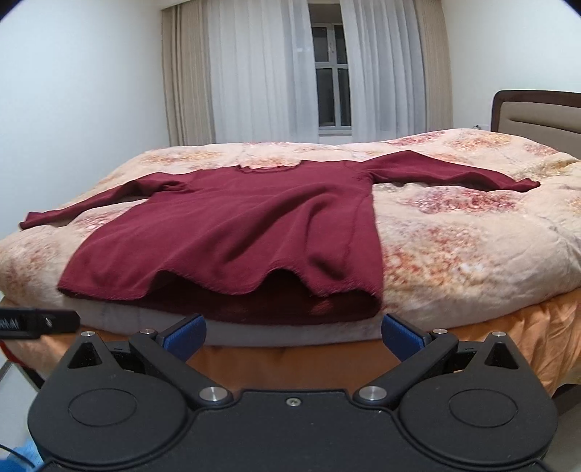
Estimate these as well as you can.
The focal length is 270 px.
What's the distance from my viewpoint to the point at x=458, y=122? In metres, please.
2.336 m
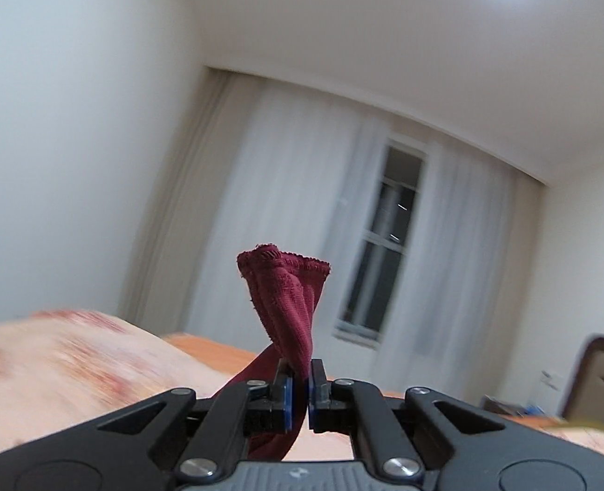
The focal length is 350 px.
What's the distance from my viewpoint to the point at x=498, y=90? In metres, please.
2.063 m
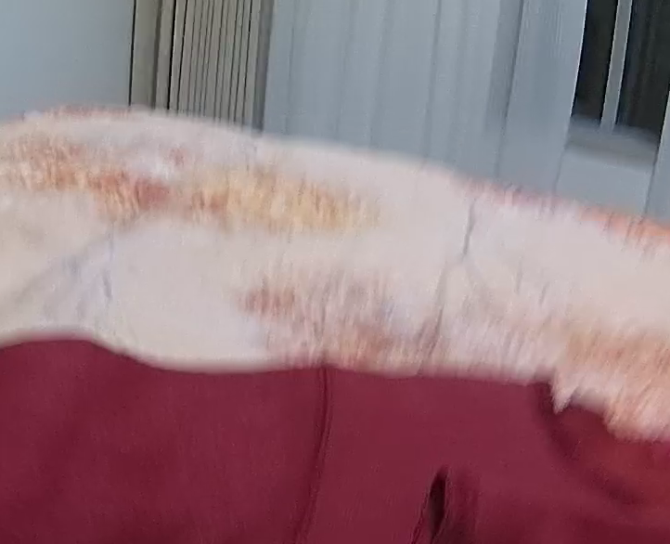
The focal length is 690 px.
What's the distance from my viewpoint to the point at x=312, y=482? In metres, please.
0.224 m
